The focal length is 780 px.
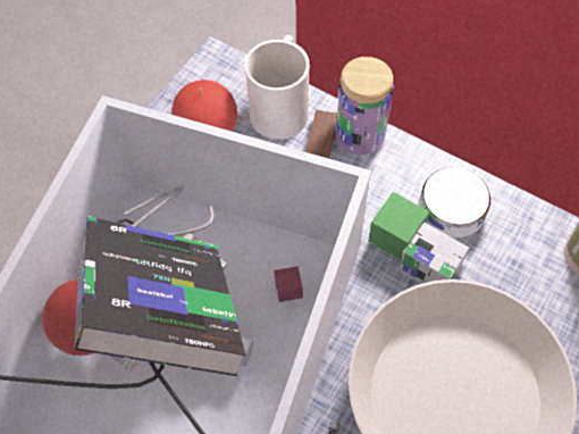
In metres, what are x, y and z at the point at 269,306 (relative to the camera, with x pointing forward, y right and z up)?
(0.901, -0.023, -0.103)

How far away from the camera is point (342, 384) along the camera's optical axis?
85.7 centimetres

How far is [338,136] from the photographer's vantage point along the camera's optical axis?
3.266ft

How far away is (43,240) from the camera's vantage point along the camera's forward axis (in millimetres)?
786

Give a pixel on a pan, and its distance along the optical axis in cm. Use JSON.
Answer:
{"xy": [463, 395], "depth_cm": 84.4}

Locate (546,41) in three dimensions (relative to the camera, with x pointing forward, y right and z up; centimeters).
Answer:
(109.0, 36.6, 24.9)

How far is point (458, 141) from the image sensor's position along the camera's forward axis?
1384 mm

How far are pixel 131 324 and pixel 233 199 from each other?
13.33 inches

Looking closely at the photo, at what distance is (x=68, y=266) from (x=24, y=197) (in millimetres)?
940

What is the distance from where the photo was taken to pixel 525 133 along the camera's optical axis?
1266 mm

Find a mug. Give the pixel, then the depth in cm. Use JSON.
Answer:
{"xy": [277, 103], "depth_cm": 95.1}

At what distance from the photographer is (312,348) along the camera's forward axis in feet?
2.370

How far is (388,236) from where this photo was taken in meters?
0.901

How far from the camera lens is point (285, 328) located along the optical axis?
887 millimetres
